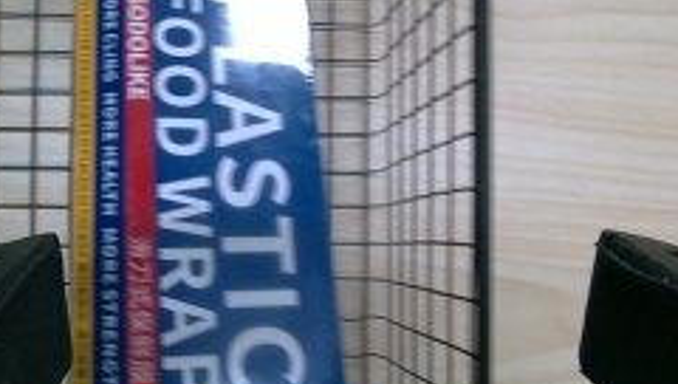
(1) For the surface at (509, 176) and the surface at (179, 278), whose distance to the camera is larger?
Solution: the surface at (509, 176)
(2) Let me check the distance from the surface at (337, 261) to the surface at (179, 278).
Solution: roughly 11.8 centimetres
(3) what depth is the surface at (18, 128) at
Solution: roughly 19.6 centimetres
(4) What distance separates the surface at (639, 337) from the camera?
Solution: roughly 8.8 centimetres
(5) Is the surface at (351, 148) at a shallower depth than the surface at (250, 111)?
Solution: no
(6) How long would a straight line from the surface at (639, 337) to the surface at (18, 128) be?
Solution: roughly 18.9 centimetres
(7) What depth would a depth sensor at the camera report for the surface at (337, 261)?
Solution: roughly 22.2 centimetres
(8) Next, the distance between the surface at (351, 148) and the surface at (250, 111).
Solution: roughly 10.5 centimetres
